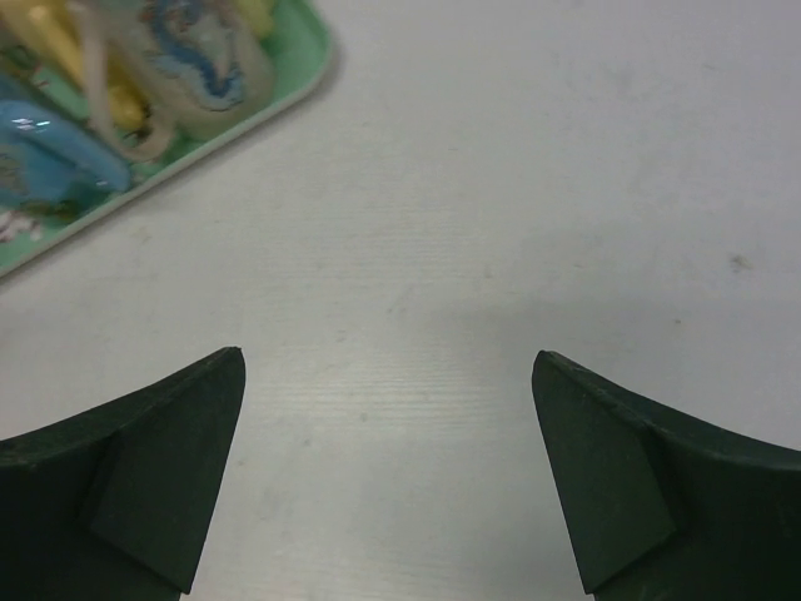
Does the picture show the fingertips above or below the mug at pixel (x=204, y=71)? Below.
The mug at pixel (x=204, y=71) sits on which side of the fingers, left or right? Left.
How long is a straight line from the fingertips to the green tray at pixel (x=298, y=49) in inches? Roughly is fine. 13 inches.
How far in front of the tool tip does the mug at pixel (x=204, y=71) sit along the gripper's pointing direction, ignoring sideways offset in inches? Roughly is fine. 9 inches.
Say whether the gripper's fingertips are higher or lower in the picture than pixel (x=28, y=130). Lower.
